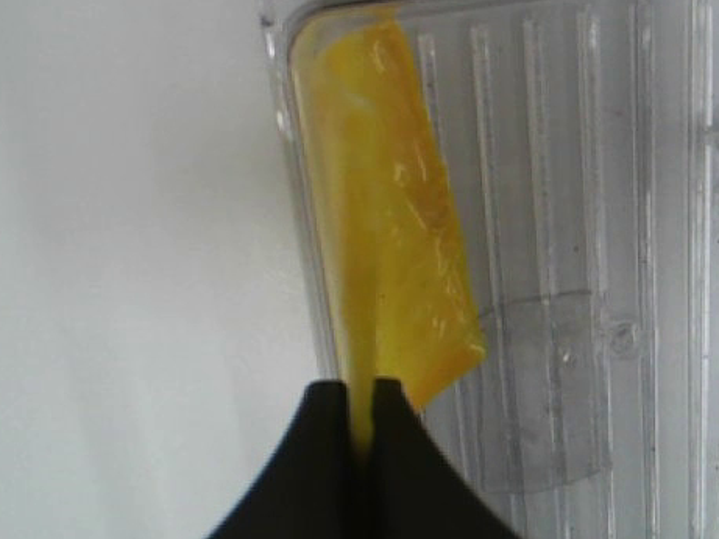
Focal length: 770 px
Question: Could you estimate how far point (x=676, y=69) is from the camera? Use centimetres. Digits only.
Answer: 16.2

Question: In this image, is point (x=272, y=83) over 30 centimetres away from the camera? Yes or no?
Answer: No

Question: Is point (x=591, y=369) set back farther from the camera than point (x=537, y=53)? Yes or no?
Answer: Yes

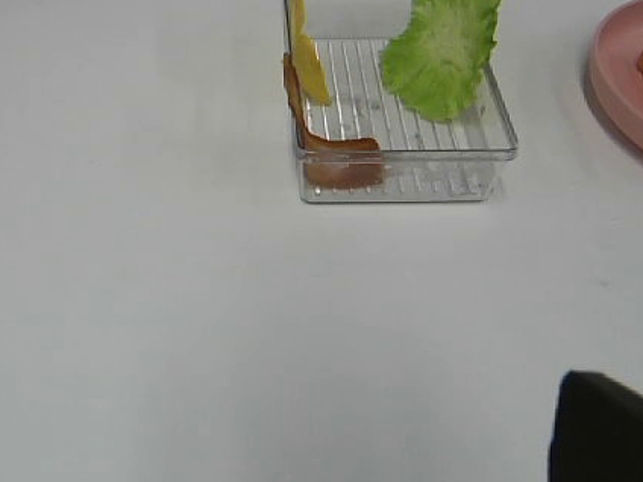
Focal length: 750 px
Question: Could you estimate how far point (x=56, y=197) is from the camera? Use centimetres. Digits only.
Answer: 45.7

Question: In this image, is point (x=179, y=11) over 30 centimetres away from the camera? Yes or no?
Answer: Yes

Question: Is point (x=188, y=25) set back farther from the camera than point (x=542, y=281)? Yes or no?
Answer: Yes

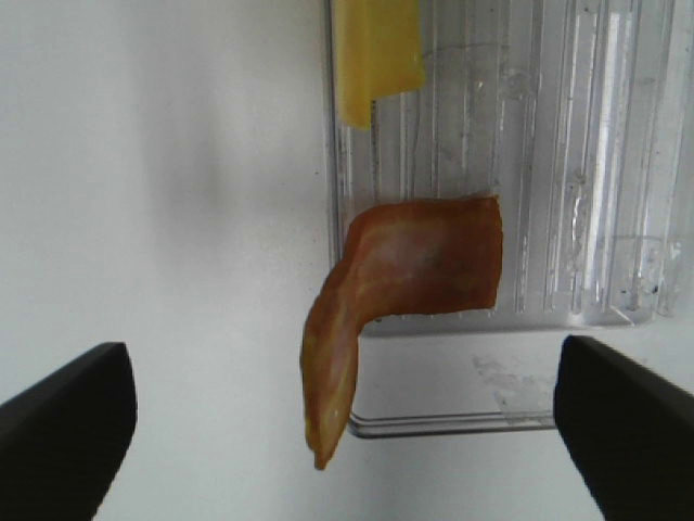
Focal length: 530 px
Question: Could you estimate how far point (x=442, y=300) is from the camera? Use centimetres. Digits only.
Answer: 19.8

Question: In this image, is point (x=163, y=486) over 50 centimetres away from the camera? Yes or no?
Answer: No

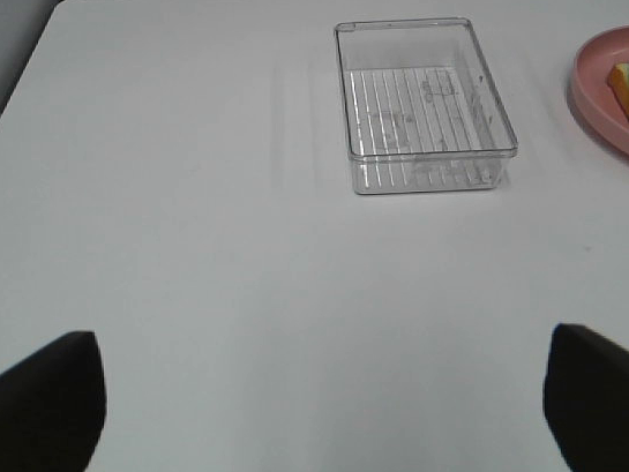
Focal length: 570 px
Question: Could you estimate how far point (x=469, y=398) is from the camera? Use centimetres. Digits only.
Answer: 36.2

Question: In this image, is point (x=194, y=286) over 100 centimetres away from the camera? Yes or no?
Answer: No

